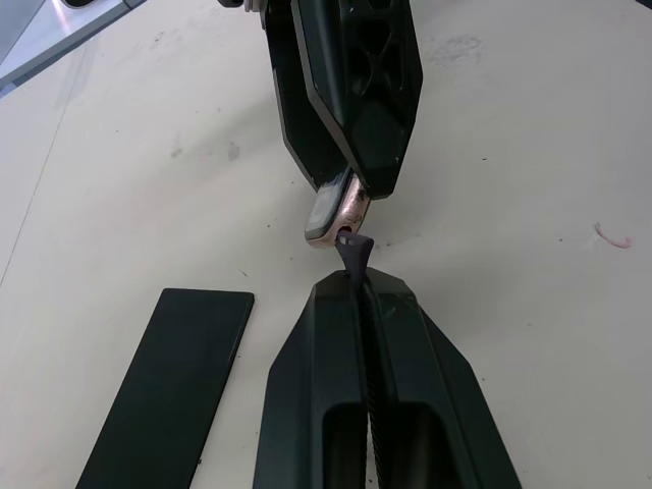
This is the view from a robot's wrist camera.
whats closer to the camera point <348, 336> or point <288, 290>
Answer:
point <348, 336>
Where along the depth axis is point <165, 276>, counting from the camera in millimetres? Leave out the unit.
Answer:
214
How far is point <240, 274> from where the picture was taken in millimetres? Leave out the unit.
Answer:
191
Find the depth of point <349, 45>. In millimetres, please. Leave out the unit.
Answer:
92
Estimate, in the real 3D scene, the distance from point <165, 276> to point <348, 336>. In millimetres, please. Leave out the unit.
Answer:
172
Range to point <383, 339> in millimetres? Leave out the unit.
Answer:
68
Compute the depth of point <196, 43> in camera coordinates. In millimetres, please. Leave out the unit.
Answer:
389
